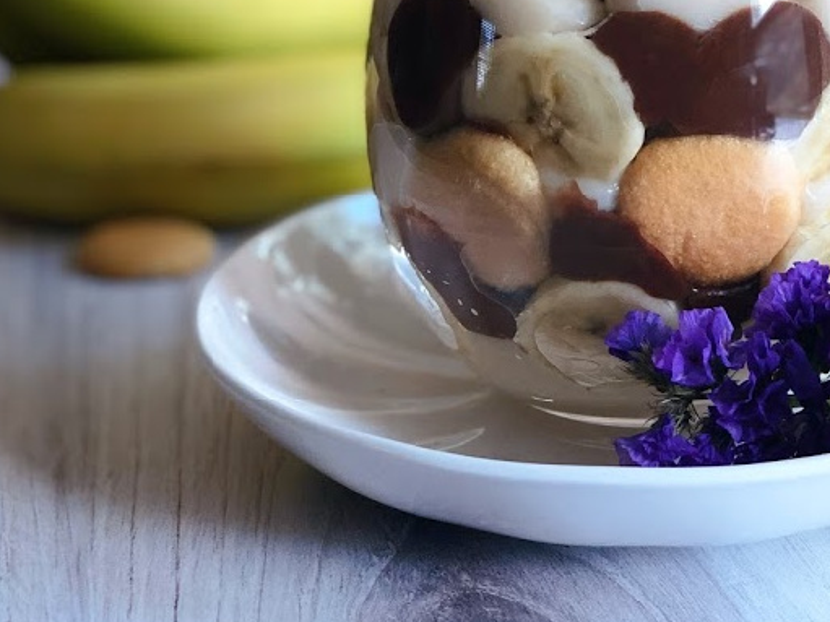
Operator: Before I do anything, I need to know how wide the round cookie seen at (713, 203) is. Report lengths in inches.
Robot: 1.2 inches.
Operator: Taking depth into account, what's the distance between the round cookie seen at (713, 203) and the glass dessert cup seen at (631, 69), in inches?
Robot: 1.1 inches.
